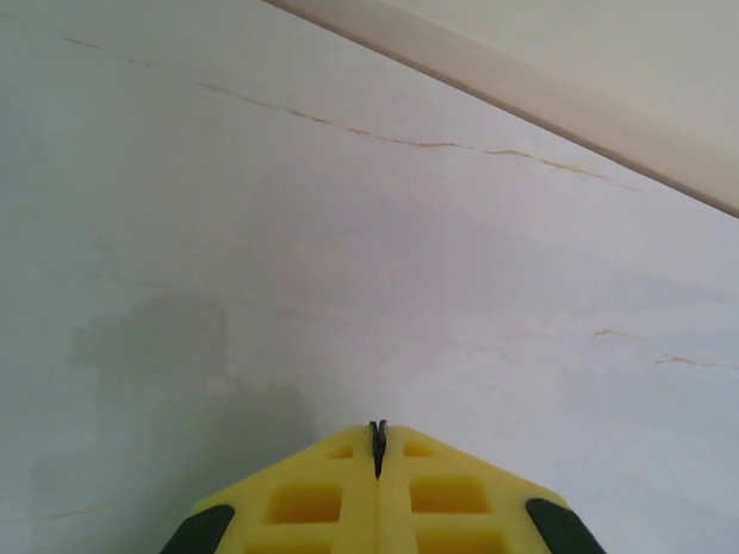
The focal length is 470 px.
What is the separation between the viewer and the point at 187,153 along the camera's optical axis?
0.380 feet

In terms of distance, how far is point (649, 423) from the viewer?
16.9 centimetres

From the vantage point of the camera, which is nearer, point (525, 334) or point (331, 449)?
point (331, 449)

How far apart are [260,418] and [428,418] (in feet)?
0.156

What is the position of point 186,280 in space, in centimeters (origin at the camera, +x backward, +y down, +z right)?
(-11.2, 0.1, -4.4)

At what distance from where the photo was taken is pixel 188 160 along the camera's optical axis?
0.116 meters

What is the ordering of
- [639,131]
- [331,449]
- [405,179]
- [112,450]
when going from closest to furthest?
[331,449], [112,450], [405,179], [639,131]

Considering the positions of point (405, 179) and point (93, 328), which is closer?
point (93, 328)

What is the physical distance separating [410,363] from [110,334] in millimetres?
76

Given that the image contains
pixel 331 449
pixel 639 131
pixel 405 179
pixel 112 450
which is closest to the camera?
pixel 331 449

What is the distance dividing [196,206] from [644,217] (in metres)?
0.163

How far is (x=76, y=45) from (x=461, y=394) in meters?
0.134

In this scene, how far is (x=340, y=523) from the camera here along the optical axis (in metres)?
0.059

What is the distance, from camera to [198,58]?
0.391 ft

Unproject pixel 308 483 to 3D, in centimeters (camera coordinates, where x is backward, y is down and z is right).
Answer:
(-7.1, 3.1, -0.9)

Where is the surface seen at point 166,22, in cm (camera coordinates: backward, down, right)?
(-11.7, -6.4, -5.1)

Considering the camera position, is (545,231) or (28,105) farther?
(545,231)

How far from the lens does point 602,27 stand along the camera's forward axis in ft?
0.409

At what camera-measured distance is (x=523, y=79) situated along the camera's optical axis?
14.8cm

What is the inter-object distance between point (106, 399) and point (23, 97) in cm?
6.9

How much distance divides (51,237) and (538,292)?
0.137 m

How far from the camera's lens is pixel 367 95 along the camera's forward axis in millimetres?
137

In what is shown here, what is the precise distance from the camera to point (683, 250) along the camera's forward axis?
187 mm
